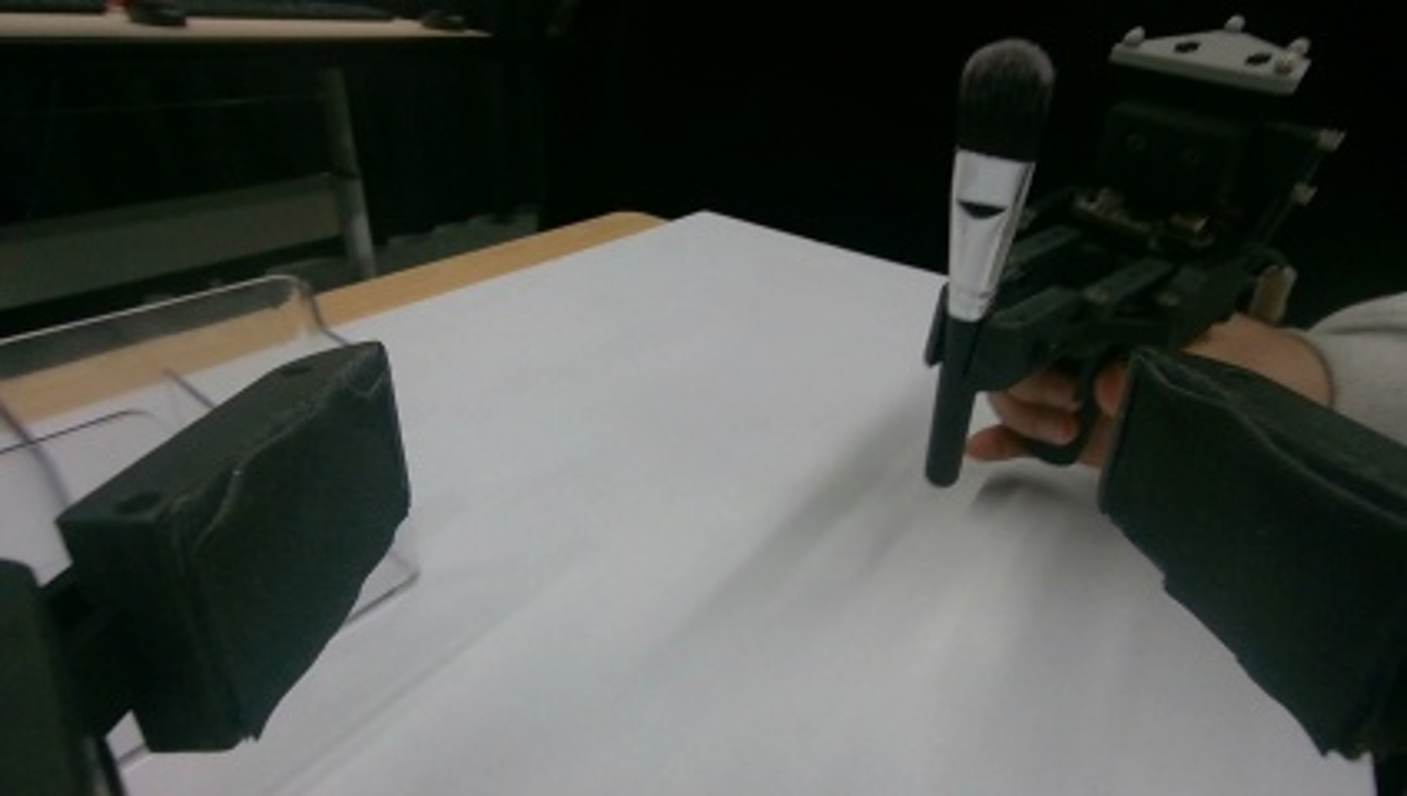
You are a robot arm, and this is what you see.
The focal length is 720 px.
Question: Tell me how far into the scene the silver ferrule seen at (990, 177) sits, measured from the camera. (Unit: cm) No need to be exact.
Answer: 17

